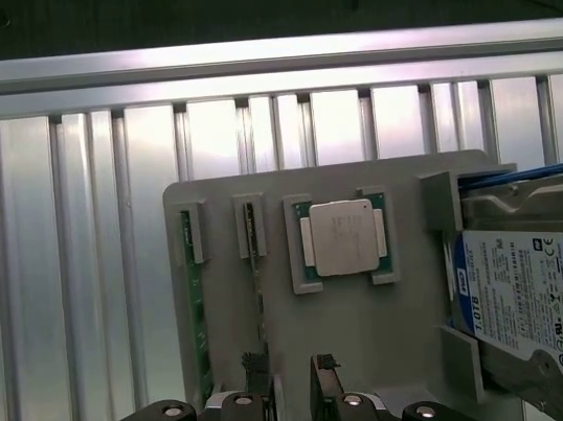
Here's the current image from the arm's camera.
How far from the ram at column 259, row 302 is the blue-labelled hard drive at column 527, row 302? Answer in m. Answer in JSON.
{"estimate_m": 0.137}
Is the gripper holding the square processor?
No, it isn't
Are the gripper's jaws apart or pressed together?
Apart
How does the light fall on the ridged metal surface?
It reflects brightly off the metal, leaving shiny, washed-out patches.
